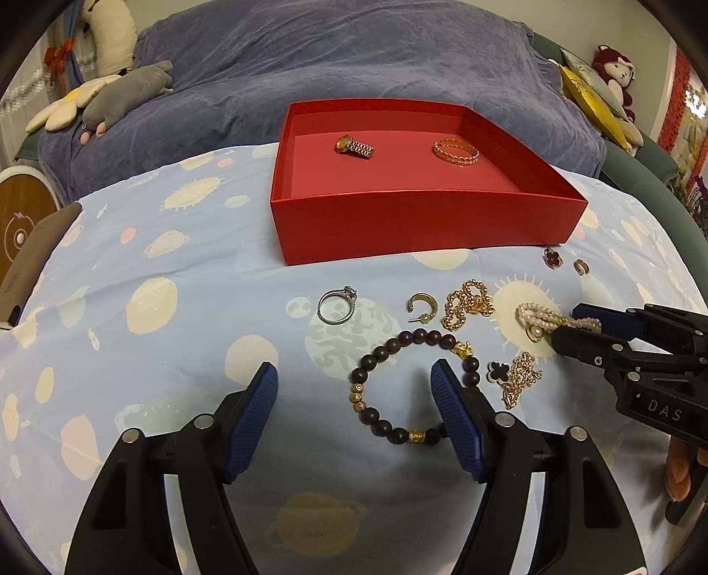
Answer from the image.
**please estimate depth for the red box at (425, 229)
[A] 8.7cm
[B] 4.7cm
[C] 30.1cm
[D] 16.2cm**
[D]

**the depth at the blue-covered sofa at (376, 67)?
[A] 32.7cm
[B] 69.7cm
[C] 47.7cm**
[B]

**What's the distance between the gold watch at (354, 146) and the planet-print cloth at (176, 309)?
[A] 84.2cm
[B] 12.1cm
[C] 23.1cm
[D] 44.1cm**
[C]

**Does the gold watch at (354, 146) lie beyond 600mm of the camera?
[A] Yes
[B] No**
[B]

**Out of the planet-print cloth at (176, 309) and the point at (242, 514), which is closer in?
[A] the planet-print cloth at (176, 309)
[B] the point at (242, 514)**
[B]

